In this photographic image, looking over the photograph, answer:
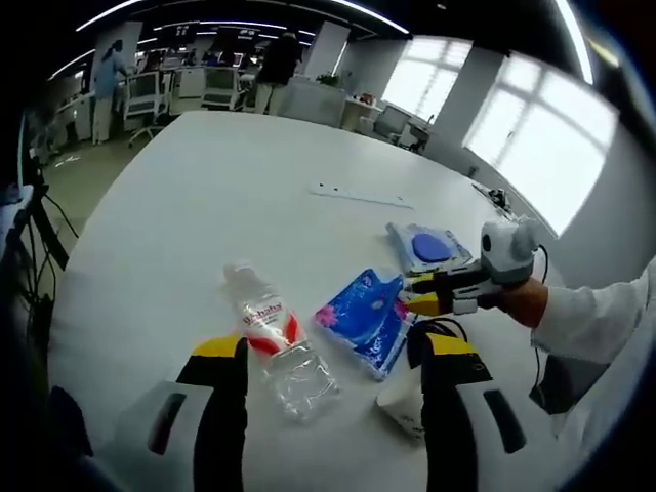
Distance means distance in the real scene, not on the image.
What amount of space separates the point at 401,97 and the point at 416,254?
4114 millimetres

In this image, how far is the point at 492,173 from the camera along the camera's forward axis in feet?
6.367

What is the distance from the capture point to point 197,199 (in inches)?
12.26

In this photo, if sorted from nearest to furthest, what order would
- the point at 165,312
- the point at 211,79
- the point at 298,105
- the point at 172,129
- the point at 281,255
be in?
the point at 165,312 < the point at 281,255 < the point at 172,129 < the point at 298,105 < the point at 211,79

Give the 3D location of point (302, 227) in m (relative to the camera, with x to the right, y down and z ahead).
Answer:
(-0.051, -0.028, 0.351)

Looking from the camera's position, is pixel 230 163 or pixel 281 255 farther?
pixel 230 163

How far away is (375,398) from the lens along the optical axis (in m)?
0.193

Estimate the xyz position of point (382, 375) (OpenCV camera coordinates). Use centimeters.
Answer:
(5.5, 14.8, 20.7)

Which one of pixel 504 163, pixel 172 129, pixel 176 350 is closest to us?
pixel 176 350

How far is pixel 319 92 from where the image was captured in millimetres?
1272

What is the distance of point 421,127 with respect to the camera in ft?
9.356

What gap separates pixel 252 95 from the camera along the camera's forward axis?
208.2 centimetres

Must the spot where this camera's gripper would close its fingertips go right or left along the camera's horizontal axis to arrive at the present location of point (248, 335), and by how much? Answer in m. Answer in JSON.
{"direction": "left", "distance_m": 0.070}

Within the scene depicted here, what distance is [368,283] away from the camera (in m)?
0.299

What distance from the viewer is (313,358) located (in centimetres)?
16.7

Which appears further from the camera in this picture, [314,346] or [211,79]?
[211,79]

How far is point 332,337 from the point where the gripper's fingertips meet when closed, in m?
0.106

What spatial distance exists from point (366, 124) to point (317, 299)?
122.19 inches

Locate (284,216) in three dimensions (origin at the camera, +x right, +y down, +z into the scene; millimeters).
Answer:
(-83, -46, 354)

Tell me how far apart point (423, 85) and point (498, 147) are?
185.0 centimetres

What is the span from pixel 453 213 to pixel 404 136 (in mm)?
2789

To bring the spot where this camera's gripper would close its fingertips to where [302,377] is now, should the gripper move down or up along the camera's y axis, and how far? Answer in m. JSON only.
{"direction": "down", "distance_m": 0.062}

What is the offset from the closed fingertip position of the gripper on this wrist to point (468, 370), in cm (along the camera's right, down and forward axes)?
(6.1, 0.4, -5.6)

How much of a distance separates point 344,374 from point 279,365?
8.9cm

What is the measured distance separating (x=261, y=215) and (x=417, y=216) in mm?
385

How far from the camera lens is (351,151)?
719mm

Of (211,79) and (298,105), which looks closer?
(298,105)
